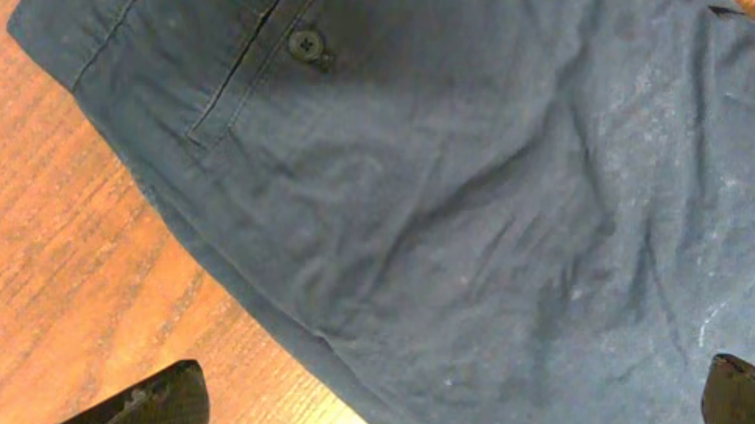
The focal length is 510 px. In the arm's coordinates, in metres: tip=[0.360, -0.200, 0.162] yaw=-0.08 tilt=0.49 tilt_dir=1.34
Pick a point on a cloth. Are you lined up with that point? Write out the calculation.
Cloth: pixel (537, 183)
Going straight down, the gripper lands at: (426, 303)
Gap right in the image ≈ 0.053 m
Gap up in the image ≈ 0.058 m
Image right, in the arm's axes = (cos(yaw), sin(yaw)) = (cos(-0.08), sin(-0.08)) = (0.997, -0.080)
Image up, in the arm's axes = (-sin(yaw), cos(yaw)) = (0.080, 0.997)
Move = gap right · image right + gap up · image up = 0.053 · (0.997, -0.080) + 0.058 · (0.080, 0.997) = (0.057, 0.054) m
Target = tip + move = (0.360, -0.200) + (0.057, 0.054) = (0.417, -0.146) m
Length of the move = √(0.057² + 0.054²) = 0.079 m
Lined up (within 0.02 m)? 0.079 ≥ 0.02, so no
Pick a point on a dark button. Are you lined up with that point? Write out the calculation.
Dark button: pixel (304, 38)
Going straight down, the gripper lands at: (426, 303)
Gap right in the image ≈ -0.058 m
Gap up in the image ≈ 0.124 m
Image right, in the arm's axes = (cos(yaw), sin(yaw)) = (cos(-0.08), sin(-0.08)) = (0.997, -0.080)
Image up, in the arm's axes = (-sin(yaw), cos(yaw)) = (0.080, 0.997)
Move = gap right · image right + gap up · image up = -0.058 · (0.997, -0.080) + 0.124 · (0.080, 0.997) = (-0.048, 0.128) m
Target = tip + move = (0.360, -0.200) + (-0.048, 0.128) = (0.312, -0.072) m
Length of the move = √((-0.048)² + 0.128²) = 0.137 m
Lined up (within 0.02 m)? 0.137 ≥ 0.02, so no
